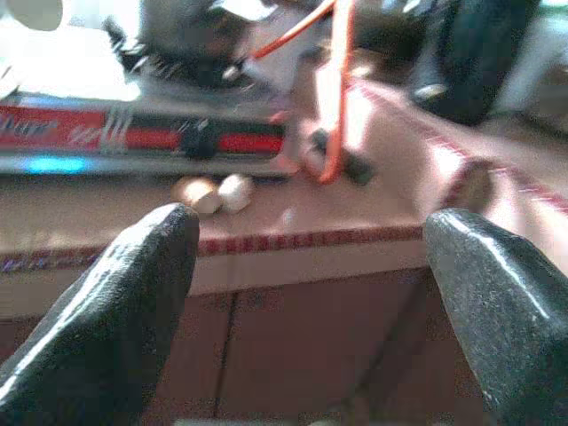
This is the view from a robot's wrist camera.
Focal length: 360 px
From the camera, how far is the bulbs at (212, 193) (cm)? No need to be exact.
approximately 41 cm

Using depth, how far is the bulbs at (212, 193) from the spot at pixel (301, 215) (cm)? No need to be exact.
approximately 12 cm

How far back from the lens is the spot at pixel (191, 66) (cm)? No need to be exact.
approximately 50 cm

If you measured straight from the spot at pixel (191, 66) to the spot at pixel (374, 374) with a ruler, what would you get (cm)? No need to be exact.
approximately 75 cm

What depth would a depth sensor at the camera report for the spot at pixel (226, 278) (cm)? No need to be exact.
approximately 43 cm

How much larger is the depth of the spot at pixel (468, 29) than that of the spot at pixel (550, 236) (cm)? No need to be exact.
approximately 12 cm

